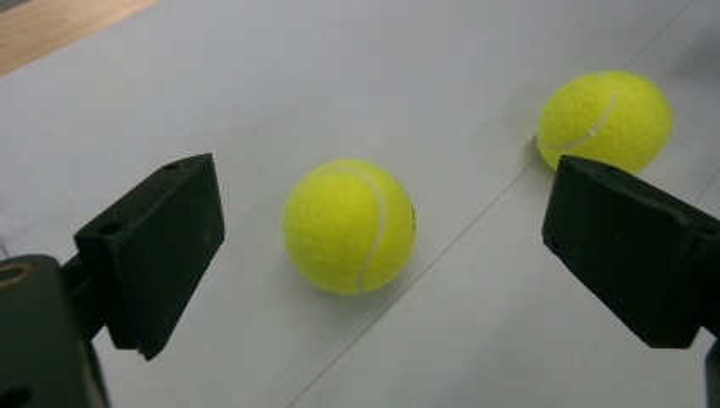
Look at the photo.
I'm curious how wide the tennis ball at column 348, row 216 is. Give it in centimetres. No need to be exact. approx. 6 centimetres
